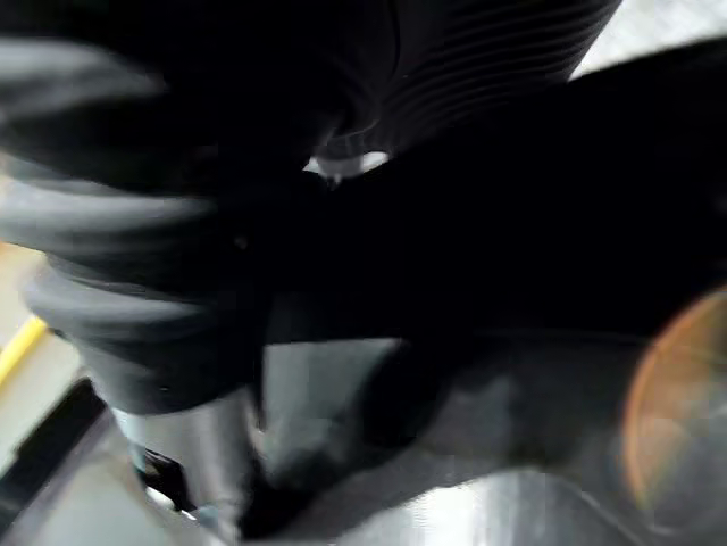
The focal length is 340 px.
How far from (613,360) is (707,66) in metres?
0.106

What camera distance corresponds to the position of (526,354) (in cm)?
7.4

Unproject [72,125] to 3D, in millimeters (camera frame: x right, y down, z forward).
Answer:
(-42, -24, 50)

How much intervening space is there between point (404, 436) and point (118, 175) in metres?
0.072

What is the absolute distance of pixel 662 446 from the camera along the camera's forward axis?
71 mm

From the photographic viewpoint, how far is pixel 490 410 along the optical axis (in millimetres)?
69

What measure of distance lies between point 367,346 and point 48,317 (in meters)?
0.064

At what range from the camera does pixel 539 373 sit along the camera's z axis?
0.072m

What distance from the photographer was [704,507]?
6.9cm

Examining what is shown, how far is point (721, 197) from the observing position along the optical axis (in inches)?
3.75

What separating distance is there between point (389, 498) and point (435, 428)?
0.016 meters

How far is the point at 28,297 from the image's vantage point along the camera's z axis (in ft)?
0.211

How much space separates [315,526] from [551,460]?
0.051 m

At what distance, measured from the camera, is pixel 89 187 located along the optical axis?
5.8 centimetres

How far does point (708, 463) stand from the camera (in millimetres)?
69

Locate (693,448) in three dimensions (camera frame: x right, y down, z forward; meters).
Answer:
(0.071, 0.034, 0.071)

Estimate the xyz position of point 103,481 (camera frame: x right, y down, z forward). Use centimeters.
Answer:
(-8.3, 6.5, 11.3)

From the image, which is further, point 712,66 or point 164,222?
point 712,66

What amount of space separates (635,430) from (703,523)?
0.165 ft

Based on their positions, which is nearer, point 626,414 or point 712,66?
point 626,414

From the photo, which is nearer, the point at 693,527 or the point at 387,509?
the point at 387,509
